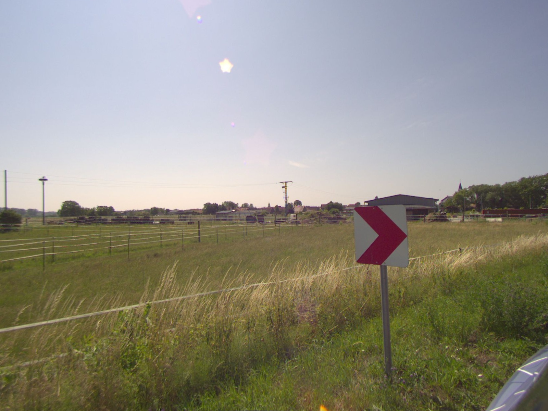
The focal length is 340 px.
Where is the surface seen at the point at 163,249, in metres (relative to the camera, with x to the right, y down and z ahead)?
(-8.94, 3.43, 27.14)

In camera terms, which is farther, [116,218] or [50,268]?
[116,218]

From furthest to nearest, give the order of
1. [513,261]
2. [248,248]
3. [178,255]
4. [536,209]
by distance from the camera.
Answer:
[536,209], [248,248], [178,255], [513,261]

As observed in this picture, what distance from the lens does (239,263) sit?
1838cm

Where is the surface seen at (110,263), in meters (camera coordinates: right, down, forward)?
(-8.82, 3.04, 17.96)

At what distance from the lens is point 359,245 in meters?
26.2

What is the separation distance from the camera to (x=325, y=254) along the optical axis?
1968 cm

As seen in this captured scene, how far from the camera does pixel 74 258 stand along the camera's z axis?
22.0 meters

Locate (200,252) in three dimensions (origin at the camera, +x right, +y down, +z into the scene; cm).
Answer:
(-493, 302, 2269)

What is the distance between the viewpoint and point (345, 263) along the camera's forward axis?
1512 cm

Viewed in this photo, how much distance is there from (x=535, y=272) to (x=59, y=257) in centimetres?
2386

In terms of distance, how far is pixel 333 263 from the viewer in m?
15.6

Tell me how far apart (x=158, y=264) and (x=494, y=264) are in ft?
48.5

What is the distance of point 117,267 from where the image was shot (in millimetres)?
16786

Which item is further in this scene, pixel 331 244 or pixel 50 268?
pixel 331 244

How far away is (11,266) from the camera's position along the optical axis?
1814 centimetres

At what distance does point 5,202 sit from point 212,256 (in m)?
52.4

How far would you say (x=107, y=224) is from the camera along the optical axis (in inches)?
2633

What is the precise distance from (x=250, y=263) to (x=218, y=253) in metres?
5.06

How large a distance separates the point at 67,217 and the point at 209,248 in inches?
2565

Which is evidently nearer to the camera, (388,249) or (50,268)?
(50,268)

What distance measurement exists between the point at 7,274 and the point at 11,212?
47.9 metres

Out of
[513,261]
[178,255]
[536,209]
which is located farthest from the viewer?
[536,209]
